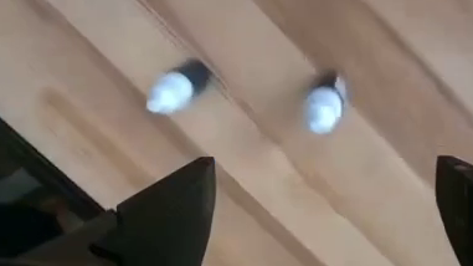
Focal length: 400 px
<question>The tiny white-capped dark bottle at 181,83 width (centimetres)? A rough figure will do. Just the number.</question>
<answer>2</answer>
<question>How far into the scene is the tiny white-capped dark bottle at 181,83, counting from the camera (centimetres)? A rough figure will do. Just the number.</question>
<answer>19</answer>
